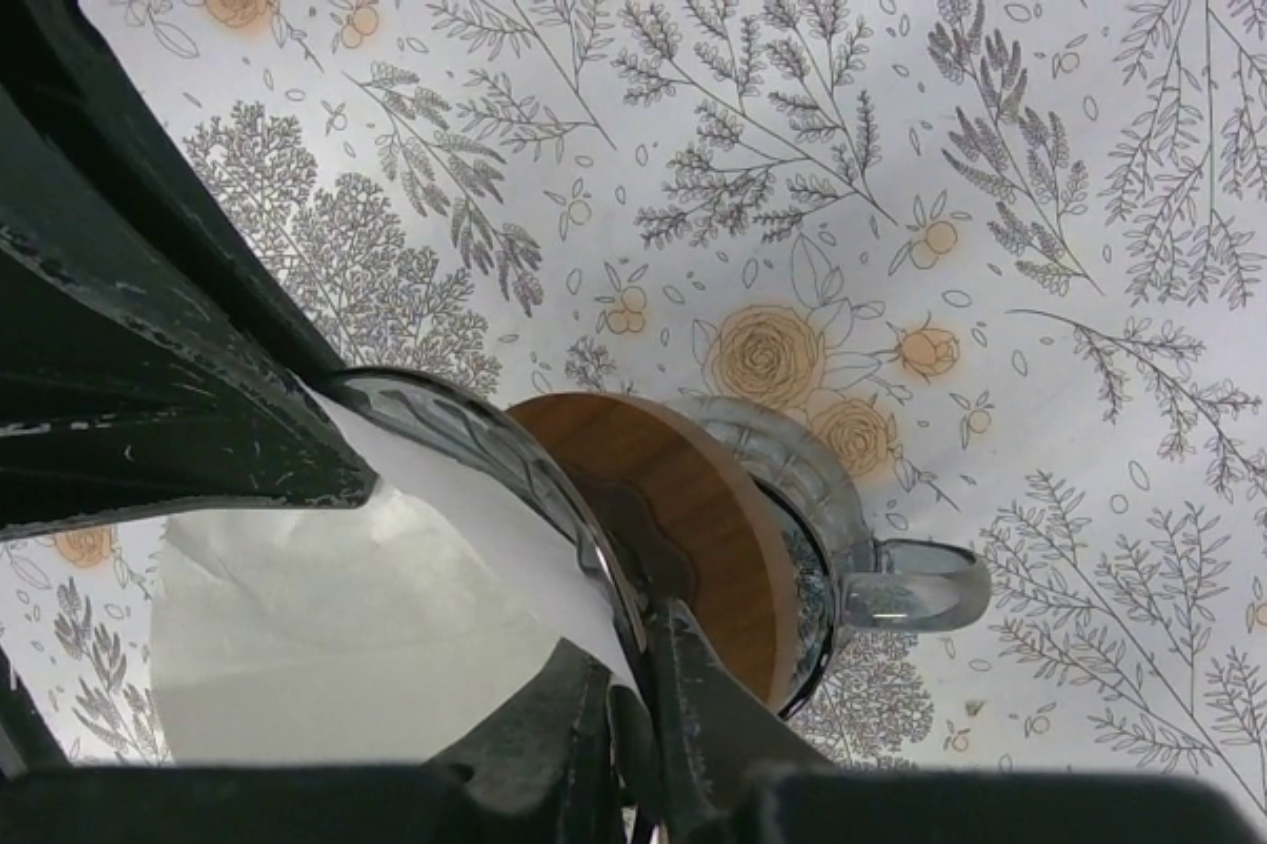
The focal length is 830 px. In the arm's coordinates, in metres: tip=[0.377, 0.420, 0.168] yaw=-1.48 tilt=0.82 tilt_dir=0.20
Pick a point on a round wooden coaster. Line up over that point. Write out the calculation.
Round wooden coaster: pixel (668, 493)
Where the gripper would land: (632, 621)
Offset right in the image ~ 0.004 m
Offset up in the image ~ 0.023 m
Image right, in the arm's axes = (cos(yaw), sin(yaw)) = (cos(-1.48), sin(-1.48)) = (0.091, -0.996)
Image up, in the arm's axes = (-sin(yaw), cos(yaw)) = (0.996, 0.091)
Move = offset right * image right + offset up * image up = 0.004 * (0.091, -0.996) + 0.023 * (0.996, 0.091) = (0.023, -0.002) m
New position = tip + move = (0.377, 0.420) + (0.023, -0.002) = (0.400, 0.418) m
Length of the move = sqrt(0.023**2 + (-0.002)**2) = 0.023 m
Lined up already (within 0.02 m)? 0.023 >= 0.02, so no
